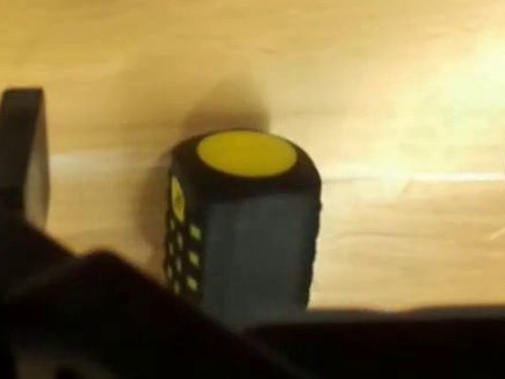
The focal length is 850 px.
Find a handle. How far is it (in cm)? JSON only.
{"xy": [253, 242], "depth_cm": 17.7}
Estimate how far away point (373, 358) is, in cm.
9.0
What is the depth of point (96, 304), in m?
0.090
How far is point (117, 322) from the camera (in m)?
0.087
